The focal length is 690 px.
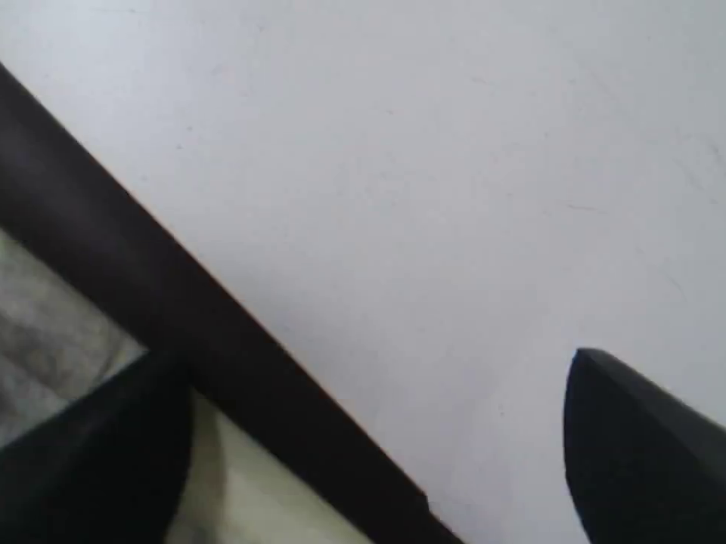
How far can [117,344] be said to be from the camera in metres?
0.122

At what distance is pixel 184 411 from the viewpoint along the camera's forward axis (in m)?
0.118

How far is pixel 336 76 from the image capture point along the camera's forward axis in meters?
0.138

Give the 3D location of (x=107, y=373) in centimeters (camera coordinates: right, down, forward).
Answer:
(-4.4, 1.7, 12.2)

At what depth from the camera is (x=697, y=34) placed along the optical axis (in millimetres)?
149

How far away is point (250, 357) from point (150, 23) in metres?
0.068

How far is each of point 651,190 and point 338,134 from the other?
2.65 inches

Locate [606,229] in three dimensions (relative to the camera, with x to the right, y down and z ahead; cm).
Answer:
(5.1, -0.9, 14.4)

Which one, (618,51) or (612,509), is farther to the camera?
(618,51)

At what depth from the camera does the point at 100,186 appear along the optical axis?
0.415ft

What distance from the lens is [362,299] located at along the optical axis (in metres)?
0.136

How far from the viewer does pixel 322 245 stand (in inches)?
5.34

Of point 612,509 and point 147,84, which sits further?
point 147,84

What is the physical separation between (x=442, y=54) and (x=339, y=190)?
36 mm

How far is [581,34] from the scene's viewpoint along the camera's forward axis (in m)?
0.145

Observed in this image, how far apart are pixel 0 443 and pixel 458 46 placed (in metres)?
0.113

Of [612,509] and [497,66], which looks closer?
[612,509]

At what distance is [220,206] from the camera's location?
133 mm

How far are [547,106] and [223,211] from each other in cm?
7.0

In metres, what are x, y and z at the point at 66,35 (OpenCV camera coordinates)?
(-0.056, -0.045, 0.131)

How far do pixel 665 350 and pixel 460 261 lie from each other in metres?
0.047
